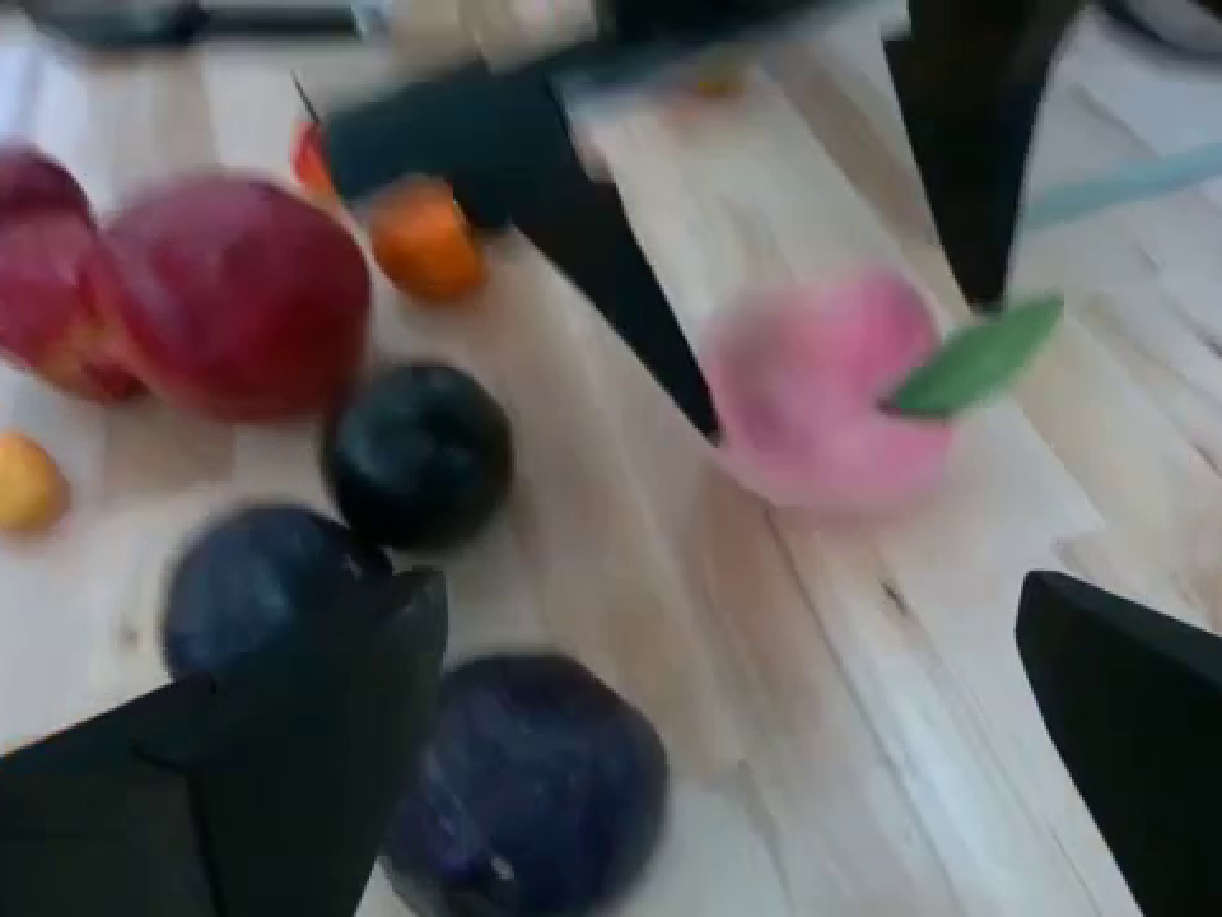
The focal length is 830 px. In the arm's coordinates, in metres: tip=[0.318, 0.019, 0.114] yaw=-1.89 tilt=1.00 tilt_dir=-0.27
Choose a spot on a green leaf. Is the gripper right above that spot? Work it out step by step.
Green leaf: pixel (976, 365)
Where the gripper would land: (734, 833)
Offset right in the picture ≈ 0.068 m
Offset up in the picture ≈ 0.100 m
Picture right, in the arm's axes = (cos(yaw), sin(yaw)) = (cos(-1.89), sin(-1.89)) = (-0.314, -0.949)
Picture up, in the arm's axes = (-sin(yaw), cos(yaw)) = (0.949, -0.314)
Move = offset right × picture right + offset up × picture up = 0.068 × (-0.314, -0.949) + 0.100 × (0.949, -0.314) = (0.074, -0.096) m
New position = tip + move = (0.318, 0.019) + (0.074, -0.096) = (0.392, -0.077) m
Distance to move = √(0.074² + (-0.096)²) = 0.121 m
Lined up (within 0.02 m)? 0.121 ≥ 0.02, so no
